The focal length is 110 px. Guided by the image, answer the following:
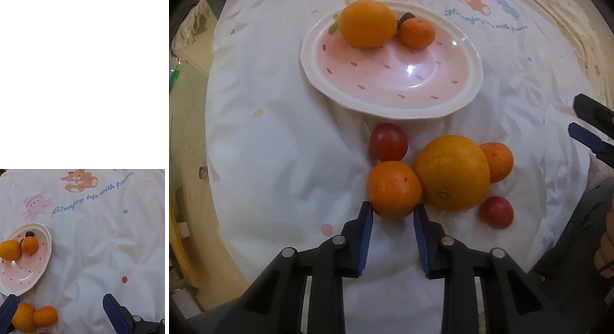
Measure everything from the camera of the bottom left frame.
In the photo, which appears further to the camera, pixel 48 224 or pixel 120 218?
pixel 48 224

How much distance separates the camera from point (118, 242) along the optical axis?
0.20m

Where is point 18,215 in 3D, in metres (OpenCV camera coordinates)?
(-0.213, -0.130, 0.335)

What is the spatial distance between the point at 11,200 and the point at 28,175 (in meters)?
0.20

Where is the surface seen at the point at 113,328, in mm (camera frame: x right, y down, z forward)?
(54, 116, 143)

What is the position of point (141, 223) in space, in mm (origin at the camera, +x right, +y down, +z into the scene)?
(120, -58, 200)

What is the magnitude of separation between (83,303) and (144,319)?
0.349ft

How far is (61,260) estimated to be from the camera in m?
0.22

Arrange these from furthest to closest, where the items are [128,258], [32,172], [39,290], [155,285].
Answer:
[32,172]
[39,290]
[128,258]
[155,285]

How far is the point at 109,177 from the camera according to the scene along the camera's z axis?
0.28 meters

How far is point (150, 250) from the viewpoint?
18.0cm

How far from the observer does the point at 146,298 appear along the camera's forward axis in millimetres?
146

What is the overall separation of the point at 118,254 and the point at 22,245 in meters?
0.21

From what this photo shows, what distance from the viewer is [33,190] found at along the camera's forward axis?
0.38m

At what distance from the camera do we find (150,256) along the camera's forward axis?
176 mm

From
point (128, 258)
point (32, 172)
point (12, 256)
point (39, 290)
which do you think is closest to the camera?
point (128, 258)

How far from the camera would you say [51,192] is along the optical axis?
32.7 cm

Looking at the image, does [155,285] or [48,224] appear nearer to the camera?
[155,285]

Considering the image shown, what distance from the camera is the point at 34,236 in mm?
279

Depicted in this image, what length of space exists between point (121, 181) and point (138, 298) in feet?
0.93

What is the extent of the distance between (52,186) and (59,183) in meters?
0.03

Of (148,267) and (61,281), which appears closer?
(148,267)

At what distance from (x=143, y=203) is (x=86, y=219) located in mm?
140
